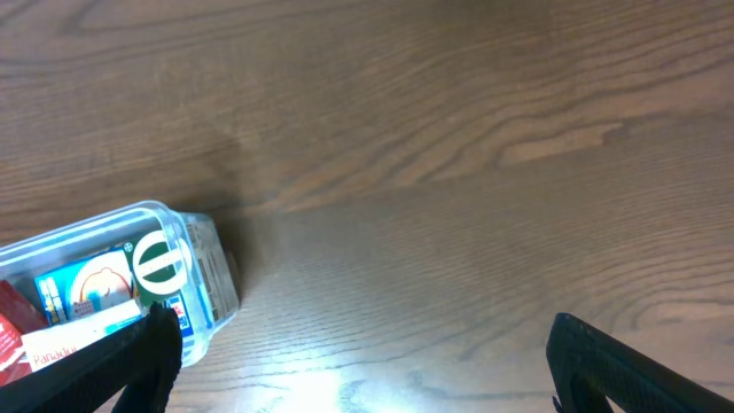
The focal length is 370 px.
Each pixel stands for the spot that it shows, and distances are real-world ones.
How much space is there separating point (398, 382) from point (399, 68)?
1.026ft

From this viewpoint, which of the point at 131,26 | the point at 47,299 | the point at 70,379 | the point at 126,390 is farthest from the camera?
the point at 131,26

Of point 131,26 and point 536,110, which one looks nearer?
point 536,110

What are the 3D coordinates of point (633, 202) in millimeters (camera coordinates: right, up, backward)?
(256, 2, -350)

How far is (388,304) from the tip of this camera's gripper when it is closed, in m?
0.283

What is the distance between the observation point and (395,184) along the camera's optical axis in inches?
14.57

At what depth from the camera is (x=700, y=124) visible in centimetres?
34.5

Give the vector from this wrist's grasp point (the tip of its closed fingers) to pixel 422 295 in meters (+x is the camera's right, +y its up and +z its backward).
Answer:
(0.058, -0.054, -0.272)

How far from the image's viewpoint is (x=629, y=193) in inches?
13.79

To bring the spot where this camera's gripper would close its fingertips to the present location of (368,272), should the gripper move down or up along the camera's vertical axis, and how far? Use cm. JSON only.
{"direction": "down", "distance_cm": 3.2}

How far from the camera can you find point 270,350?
0.379 meters

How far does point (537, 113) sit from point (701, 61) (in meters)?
0.156

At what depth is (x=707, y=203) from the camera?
344 millimetres

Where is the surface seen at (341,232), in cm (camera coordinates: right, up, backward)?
(-2.3, -2.7, -37.4)

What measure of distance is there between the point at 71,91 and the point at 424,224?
0.407 m

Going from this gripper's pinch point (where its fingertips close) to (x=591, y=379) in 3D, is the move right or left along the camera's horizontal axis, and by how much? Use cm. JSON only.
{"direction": "right", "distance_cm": 4.9}

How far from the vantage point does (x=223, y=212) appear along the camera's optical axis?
386 millimetres

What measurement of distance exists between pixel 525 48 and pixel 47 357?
0.511 m

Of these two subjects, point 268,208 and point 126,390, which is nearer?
point 126,390

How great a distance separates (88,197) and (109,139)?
0.067 m

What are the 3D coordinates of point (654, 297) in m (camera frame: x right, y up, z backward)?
(0.274, -0.087, -0.347)

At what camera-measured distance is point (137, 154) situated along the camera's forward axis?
395 millimetres

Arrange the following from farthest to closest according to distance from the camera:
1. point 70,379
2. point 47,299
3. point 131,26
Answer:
1. point 131,26
2. point 47,299
3. point 70,379

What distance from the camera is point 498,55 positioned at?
1.190 ft

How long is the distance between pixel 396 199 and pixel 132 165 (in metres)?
0.283

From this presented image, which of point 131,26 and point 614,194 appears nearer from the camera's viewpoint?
point 614,194

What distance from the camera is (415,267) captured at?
0.367 metres
